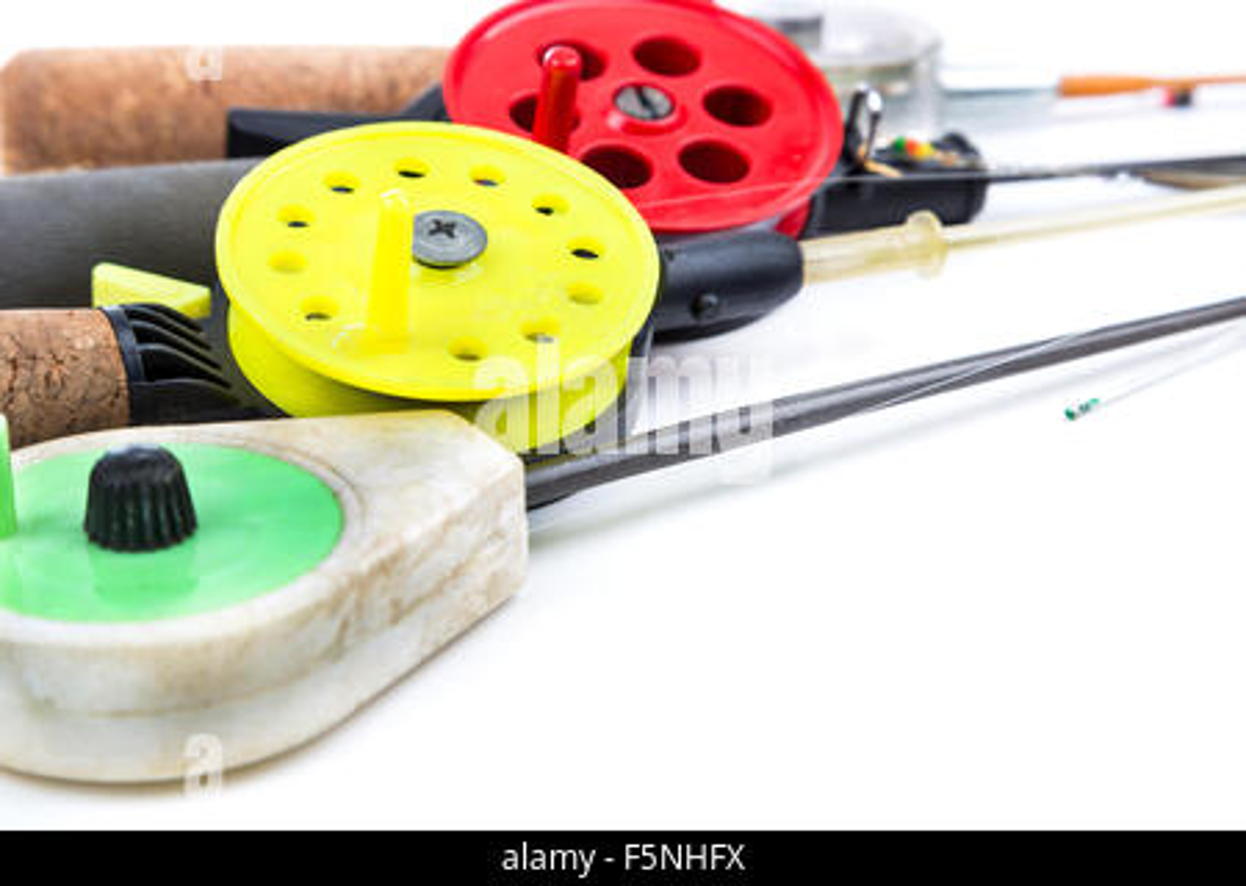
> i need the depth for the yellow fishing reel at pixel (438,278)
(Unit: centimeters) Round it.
32
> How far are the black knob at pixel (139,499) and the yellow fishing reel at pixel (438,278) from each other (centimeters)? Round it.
7
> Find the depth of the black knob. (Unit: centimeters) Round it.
27
